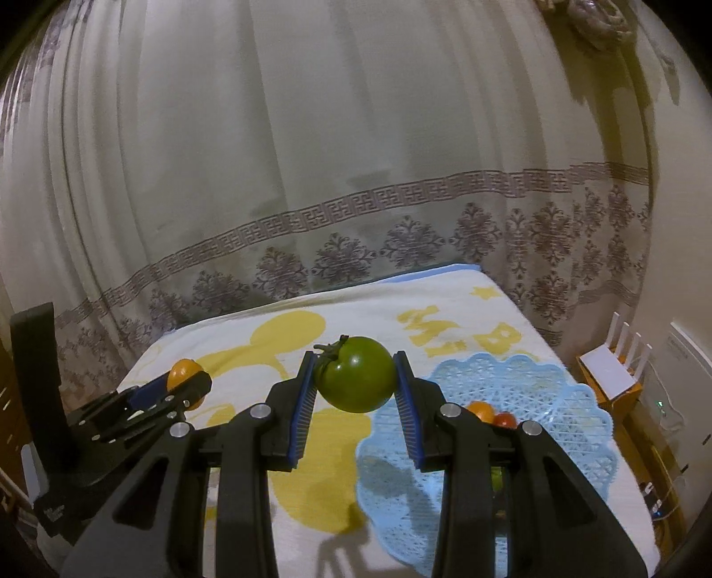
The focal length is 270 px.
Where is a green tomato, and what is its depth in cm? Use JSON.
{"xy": [354, 372], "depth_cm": 10.0}
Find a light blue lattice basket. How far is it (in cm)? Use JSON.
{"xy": [401, 498], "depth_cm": 17.0}
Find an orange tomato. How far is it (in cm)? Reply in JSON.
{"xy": [485, 408], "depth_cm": 21.1}
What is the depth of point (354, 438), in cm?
26.7
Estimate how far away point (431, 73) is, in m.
0.415
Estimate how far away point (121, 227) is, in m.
0.498
